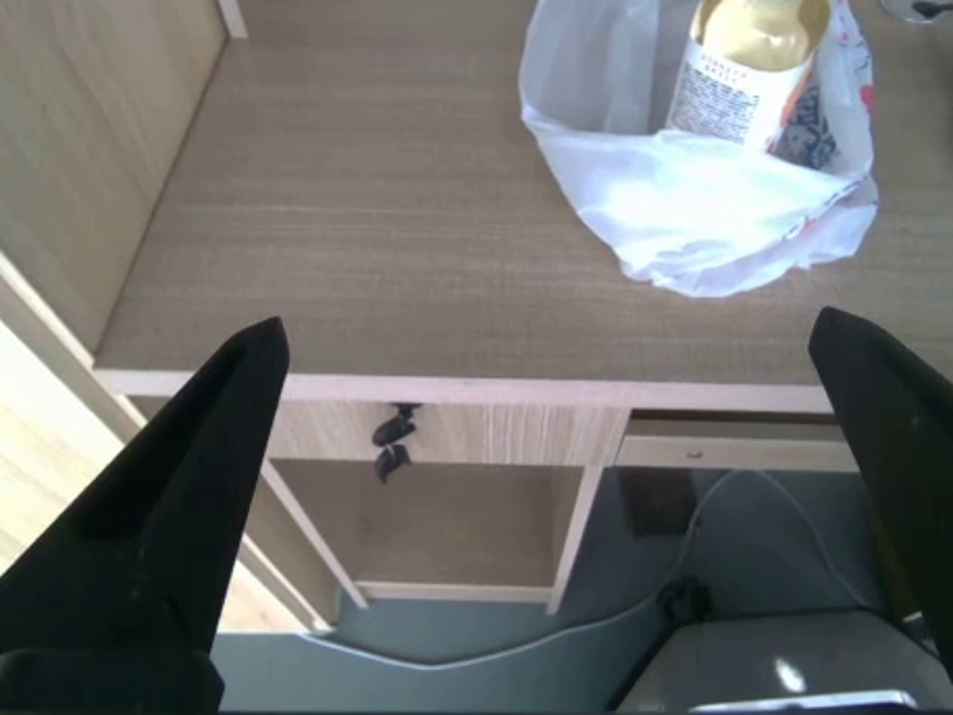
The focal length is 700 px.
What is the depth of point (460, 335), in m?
0.41
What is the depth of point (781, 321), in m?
0.42
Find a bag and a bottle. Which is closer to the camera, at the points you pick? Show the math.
Bag: at (712, 215), depth ≈ 38.9 cm
Bottle: at (758, 30), depth ≈ 34.2 cm
Comparison: 34.2 < 38.9
Closer to the camera: bottle
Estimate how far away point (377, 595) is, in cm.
102.3
